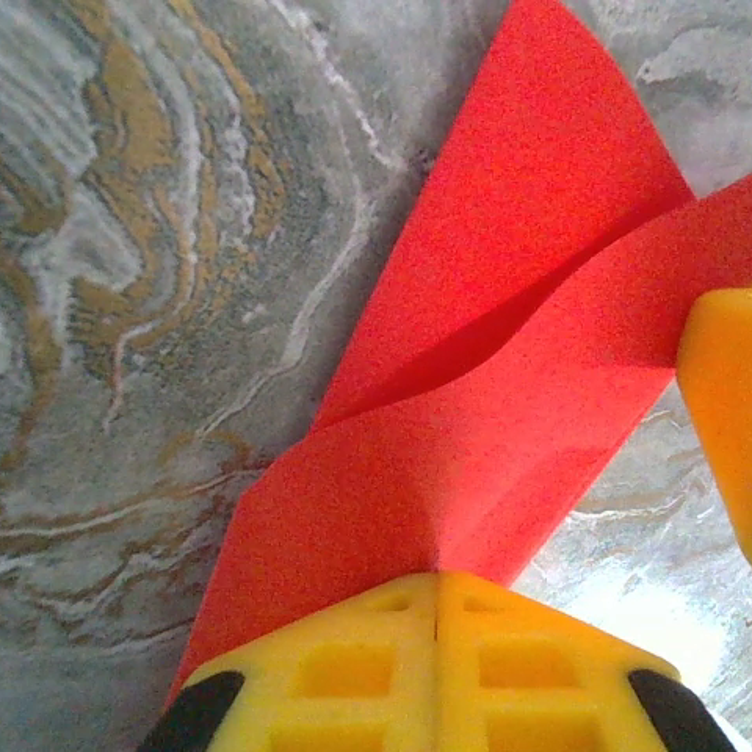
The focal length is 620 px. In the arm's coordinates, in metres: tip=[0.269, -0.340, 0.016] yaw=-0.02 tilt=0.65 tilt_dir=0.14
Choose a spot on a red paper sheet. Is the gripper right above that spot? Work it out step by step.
Red paper sheet: at (511, 351)
Spot straight below the gripper: (426, 603)
Offset right in the picture ≈ 0.009 m
Offset up in the picture ≈ 0.039 m
Picture right, in the arm's axes = (cos(yaw), sin(yaw)) = (cos(-0.02), sin(-0.02)) = (1.000, -0.020)
Picture up, in the arm's axes = (-sin(yaw), cos(yaw)) = (0.020, 1.000)
Move = offset right × picture right + offset up × picture up = 0.009 × (1.000, -0.020) + 0.039 × (0.020, 1.000) = (0.010, 0.039) m
Target = tip + move = (0.269, -0.340) + (0.010, 0.039) = (0.279, -0.301) m
Distance to move = √(0.010² + 0.039²) = 0.040 m
Lined up (within 0.02 m)? 0.040 ≥ 0.02, so no
